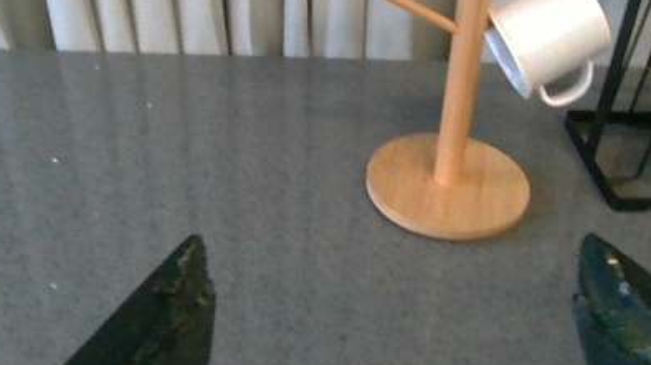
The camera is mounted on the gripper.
From the jaws, the wooden mug tree is off to the right as seen in the photo.
Since the small white mug won't move, the wooden mug tree must go to the right in the image to meet it.
